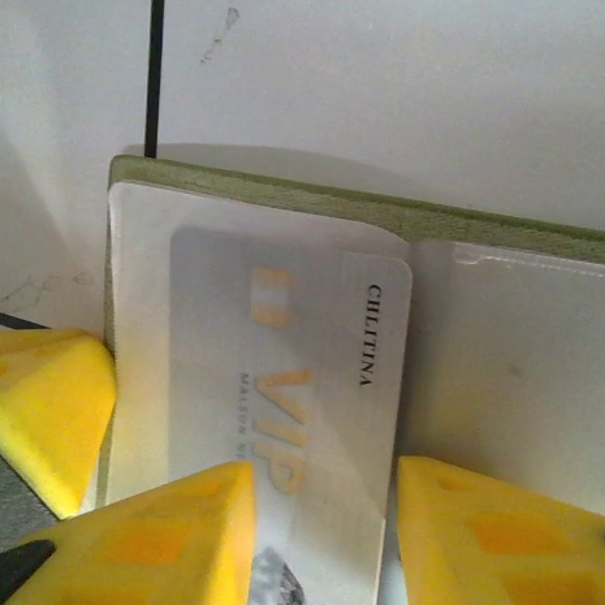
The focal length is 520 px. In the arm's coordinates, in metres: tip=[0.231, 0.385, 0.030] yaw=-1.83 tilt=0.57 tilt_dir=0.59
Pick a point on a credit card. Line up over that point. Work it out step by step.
Credit card: at (288, 371)
Spot straight below the gripper: (339, 472)
Offset right in the picture ≈ -0.010 m
Offset up in the picture ≈ 0.019 m
Picture right, in the arm's axes = (cos(yaw), sin(yaw)) = (cos(-1.83), sin(-1.83)) = (-0.256, -0.967)
Picture up, in the arm's axes = (-sin(yaw), cos(yaw)) = (0.967, -0.256)
Move = offset right * picture right + offset up * picture up = -0.010 * (-0.256, -0.967) + 0.019 * (0.967, -0.256) = (0.021, 0.005) m
Target = tip + move = (0.231, 0.385) + (0.021, 0.005) = (0.252, 0.390) m
Length of the move = sqrt(0.021^2 + 0.005^2) = 0.022 m
Lined up to begin with (within 0.02 m)? 0.022 >= 0.02, so no
